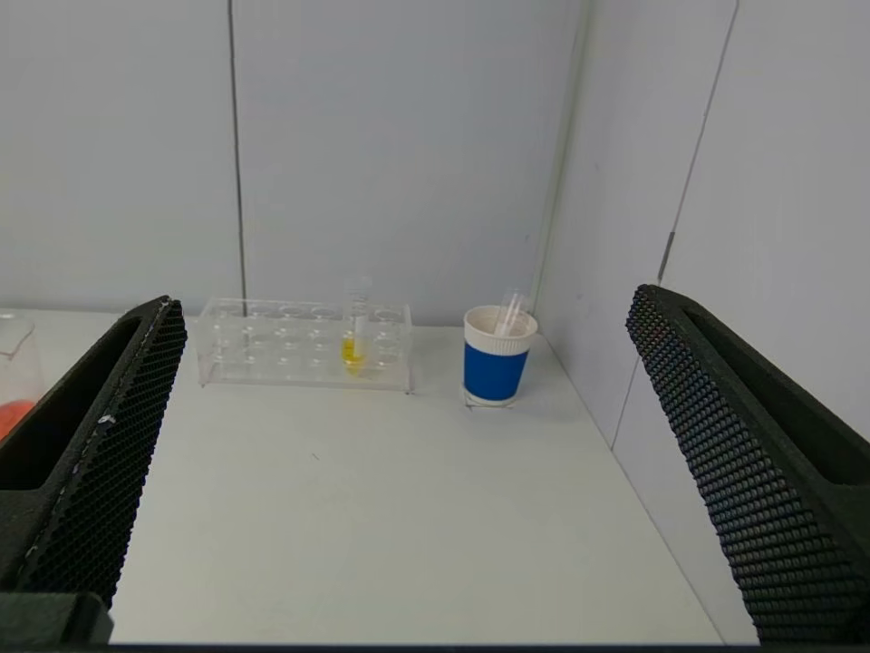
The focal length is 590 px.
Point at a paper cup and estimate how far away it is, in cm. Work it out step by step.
Position in the image: (496, 352)
Opposite edges: (464, 355), (527, 356)
Span in the image = √((527 − 464)² + (356 − 355)²) = 63 px
True span ≈ 6.4 cm
Depth = focal length × true span / span in the image = 590 × 6.4 / 63 = 59.9 cm
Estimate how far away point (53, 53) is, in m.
0.677
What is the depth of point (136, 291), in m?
0.816
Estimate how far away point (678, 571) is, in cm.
45.4
